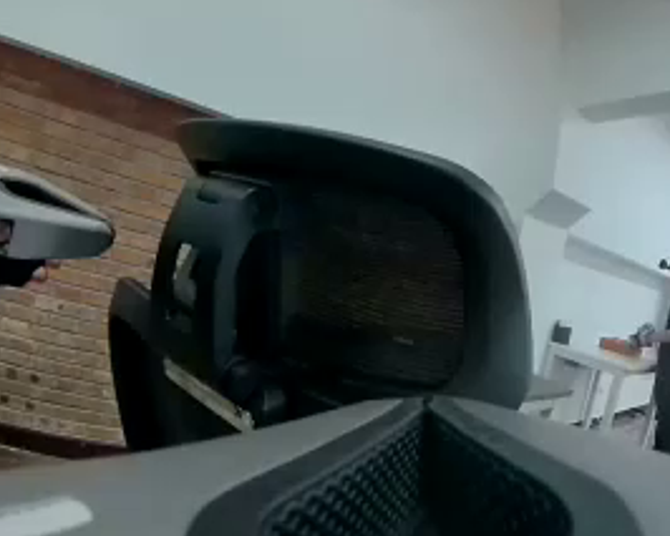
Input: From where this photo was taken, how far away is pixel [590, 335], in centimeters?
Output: 235 centimeters
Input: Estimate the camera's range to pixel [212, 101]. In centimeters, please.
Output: 129 centimeters
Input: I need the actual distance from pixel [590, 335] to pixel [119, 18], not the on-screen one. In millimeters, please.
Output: 3190 millimeters
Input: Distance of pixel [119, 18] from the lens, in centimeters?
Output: 112 centimeters
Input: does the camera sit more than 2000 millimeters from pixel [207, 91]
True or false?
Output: false
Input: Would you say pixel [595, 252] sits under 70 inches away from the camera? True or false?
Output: false
